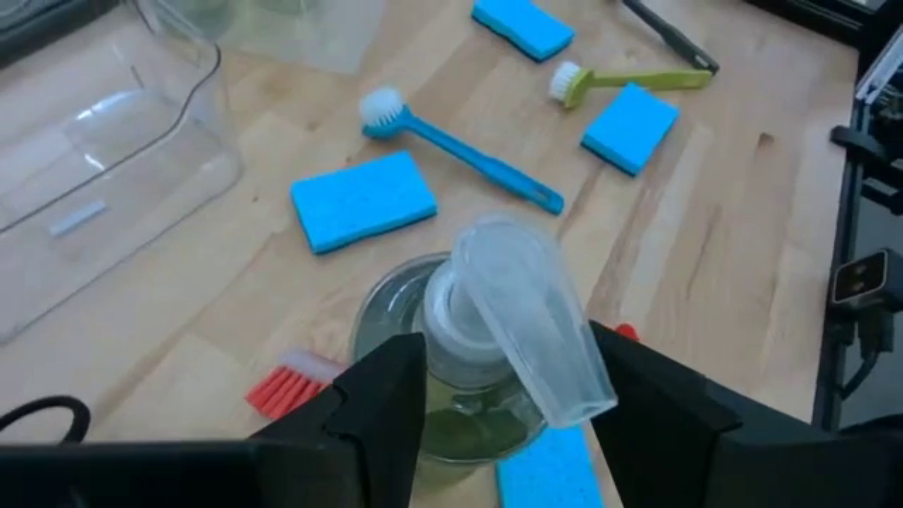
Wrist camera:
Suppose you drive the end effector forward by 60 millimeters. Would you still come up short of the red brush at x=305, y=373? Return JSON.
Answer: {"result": true}
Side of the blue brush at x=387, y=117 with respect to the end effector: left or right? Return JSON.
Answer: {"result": "left"}
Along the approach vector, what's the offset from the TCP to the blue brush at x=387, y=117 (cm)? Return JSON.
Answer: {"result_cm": 31.3}
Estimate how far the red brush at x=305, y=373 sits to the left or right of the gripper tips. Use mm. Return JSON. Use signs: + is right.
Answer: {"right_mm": -103}
